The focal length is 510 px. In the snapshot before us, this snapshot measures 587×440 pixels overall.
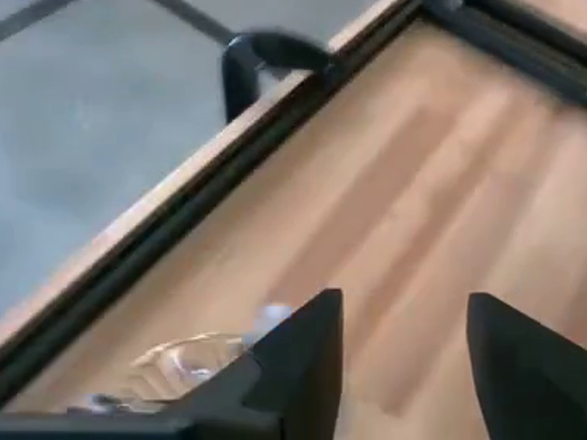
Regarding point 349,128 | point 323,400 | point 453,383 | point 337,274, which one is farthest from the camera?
point 349,128

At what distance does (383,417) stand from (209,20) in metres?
1.52

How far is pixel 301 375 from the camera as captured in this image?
0.07 m

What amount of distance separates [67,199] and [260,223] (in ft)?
3.46

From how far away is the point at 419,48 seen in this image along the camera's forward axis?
0.44m

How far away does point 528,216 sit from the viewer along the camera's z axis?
1.149 ft

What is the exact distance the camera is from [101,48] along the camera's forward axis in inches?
59.70

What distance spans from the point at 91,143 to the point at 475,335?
4.530 feet

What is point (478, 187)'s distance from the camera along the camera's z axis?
0.36 m

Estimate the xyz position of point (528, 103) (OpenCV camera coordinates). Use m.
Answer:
(0.201, -0.100, 0.408)

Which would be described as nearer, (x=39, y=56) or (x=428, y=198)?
(x=428, y=198)

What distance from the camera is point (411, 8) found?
44.6 cm

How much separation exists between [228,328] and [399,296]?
0.11m

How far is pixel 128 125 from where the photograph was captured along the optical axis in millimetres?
1382

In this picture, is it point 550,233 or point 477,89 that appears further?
point 477,89

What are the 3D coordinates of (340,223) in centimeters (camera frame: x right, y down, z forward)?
(3.3, 0.2, 34.3)

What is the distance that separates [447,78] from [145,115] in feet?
3.66

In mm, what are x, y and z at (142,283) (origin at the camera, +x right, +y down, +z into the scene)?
(-89, 39, 320)

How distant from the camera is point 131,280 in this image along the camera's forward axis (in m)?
0.32

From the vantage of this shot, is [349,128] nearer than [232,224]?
No

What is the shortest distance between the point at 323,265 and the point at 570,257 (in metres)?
0.18

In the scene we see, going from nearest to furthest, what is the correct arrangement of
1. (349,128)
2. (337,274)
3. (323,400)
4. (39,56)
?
(323,400) → (337,274) → (349,128) → (39,56)

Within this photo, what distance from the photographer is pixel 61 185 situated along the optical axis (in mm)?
1288
